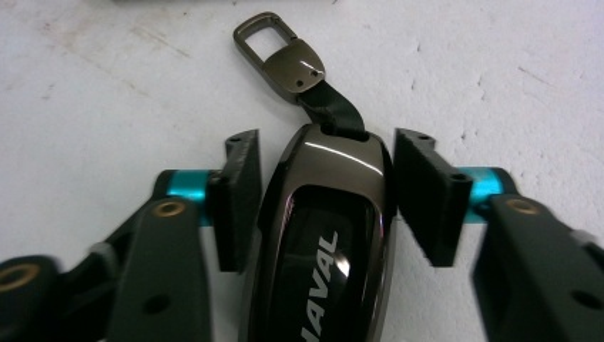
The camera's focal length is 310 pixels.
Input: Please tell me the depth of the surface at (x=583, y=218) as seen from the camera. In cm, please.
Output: 11.1 centimeters
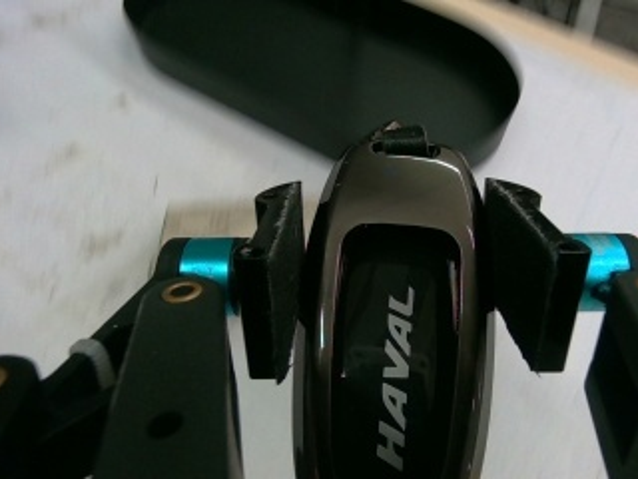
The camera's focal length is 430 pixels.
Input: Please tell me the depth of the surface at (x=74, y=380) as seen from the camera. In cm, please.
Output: 7.1 centimeters
